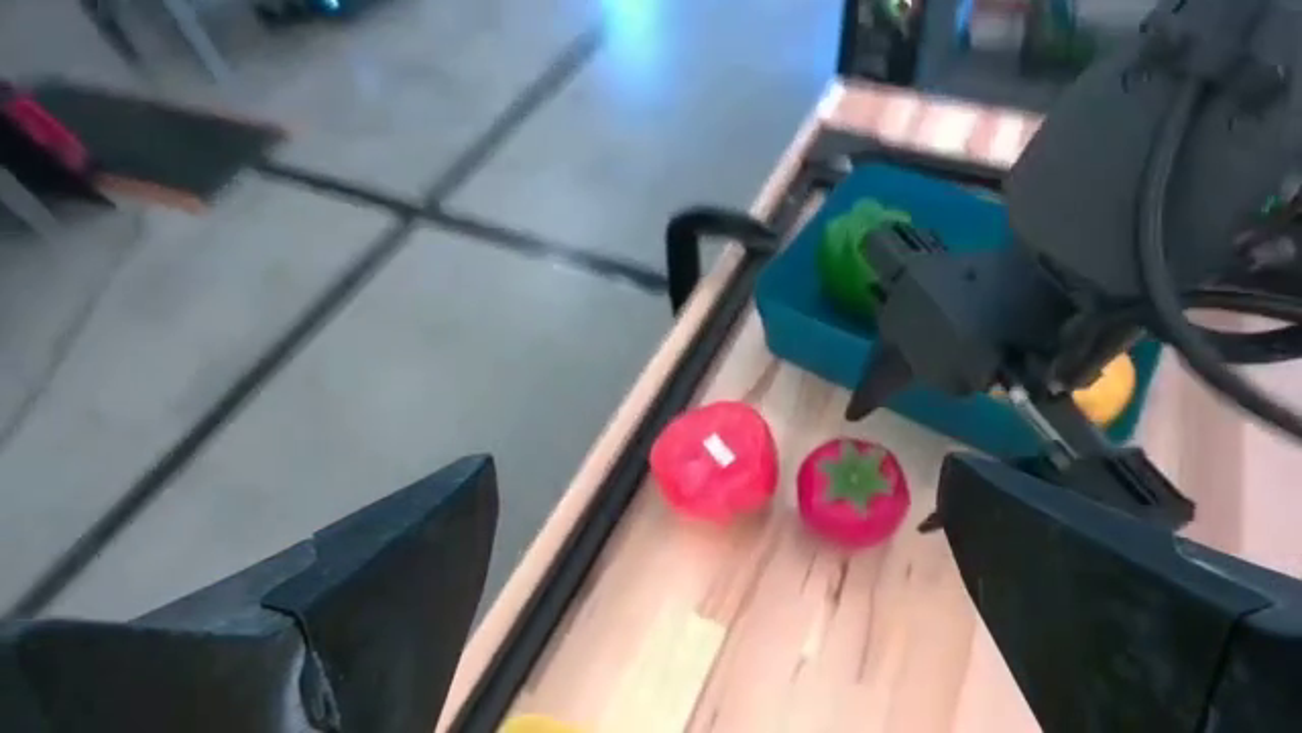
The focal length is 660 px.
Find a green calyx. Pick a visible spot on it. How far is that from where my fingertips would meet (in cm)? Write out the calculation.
Where the fingertips would meet: pixel (718, 488), depth ≈ 11.0 cm
Green calyx: pixel (857, 477), depth ≈ 38.1 cm
Forward = object depth − fingertip depth = 38.1 − 11.0 = 27.1 cm
Right of the fingertips ≈ 10.6 cm
Down from the fingertips ≈ 4.1 cm
Distance = √(forward² + right² + down²) = √(27.1² + 10.6² + 4.1²) = 29.4 cm
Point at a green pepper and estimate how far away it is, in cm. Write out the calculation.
Location: (847, 273)
Edges: (837, 305), (876, 202)
Span in pixels = √((876 − 837)² + (305 − 202)²) = 110 px
Actual span ≈ 8.2 cm
Depth = focal length × actual span ÷ span in pixels = 660 × 8.2 ÷ 110 = 49.2 cm
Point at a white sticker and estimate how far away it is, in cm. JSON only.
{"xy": [717, 446], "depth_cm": 40.1}
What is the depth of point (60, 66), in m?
2.83
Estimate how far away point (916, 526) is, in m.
0.42
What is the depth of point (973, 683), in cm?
36.6
